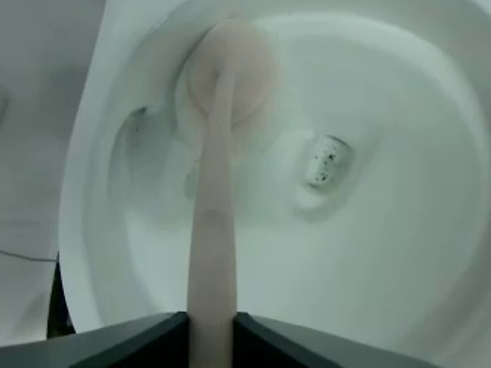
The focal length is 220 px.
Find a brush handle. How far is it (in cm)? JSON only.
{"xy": [211, 281], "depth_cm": 10.8}
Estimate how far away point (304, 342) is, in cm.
7.3
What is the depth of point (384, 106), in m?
0.179
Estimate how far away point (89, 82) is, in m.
0.159
